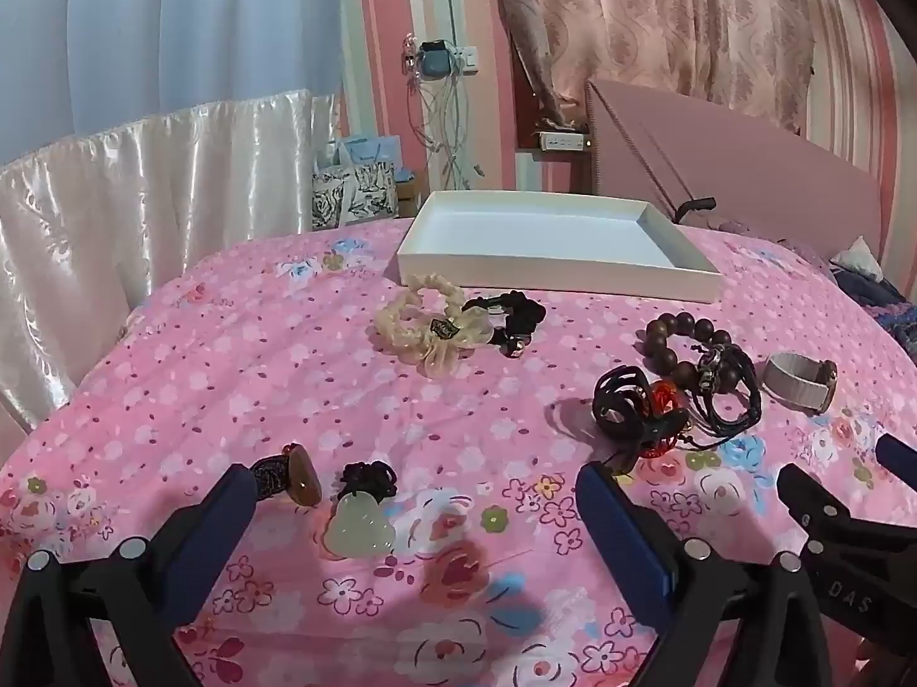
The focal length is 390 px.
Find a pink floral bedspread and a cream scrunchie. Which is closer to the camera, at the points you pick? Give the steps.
Pink floral bedspread: pixel (482, 646), depth ≈ 12.2 cm
Cream scrunchie: pixel (412, 339), depth ≈ 27.1 cm
Depths: 12.2 < 27.1
Answer: pink floral bedspread
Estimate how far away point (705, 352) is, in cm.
21.4
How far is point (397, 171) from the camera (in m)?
1.07
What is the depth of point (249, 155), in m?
0.58
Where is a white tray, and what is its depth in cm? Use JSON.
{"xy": [503, 240], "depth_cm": 44.3}
